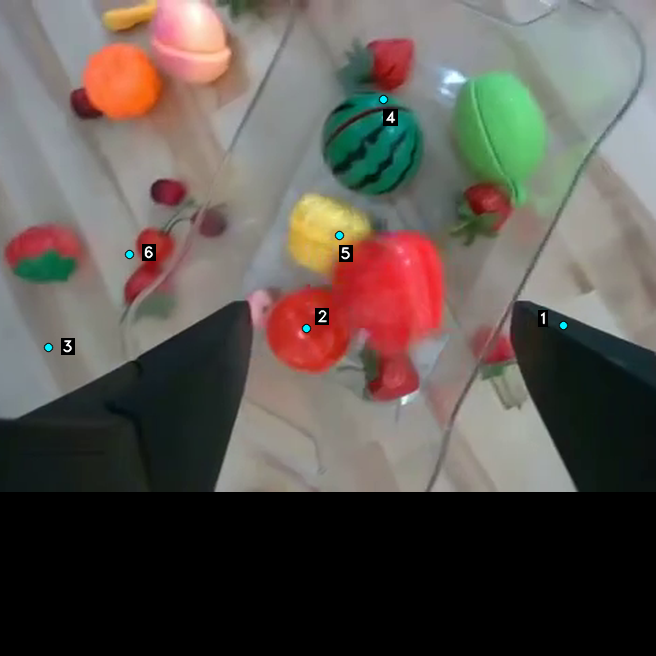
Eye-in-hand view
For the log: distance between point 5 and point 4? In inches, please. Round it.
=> 3
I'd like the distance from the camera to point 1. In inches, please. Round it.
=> 3
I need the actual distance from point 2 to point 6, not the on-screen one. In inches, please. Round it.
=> 6
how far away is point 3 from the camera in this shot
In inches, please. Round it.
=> 14
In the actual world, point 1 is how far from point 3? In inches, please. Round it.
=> 15
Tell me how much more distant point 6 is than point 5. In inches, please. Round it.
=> 3
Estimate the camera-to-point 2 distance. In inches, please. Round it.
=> 11
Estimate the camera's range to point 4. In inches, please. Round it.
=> 10
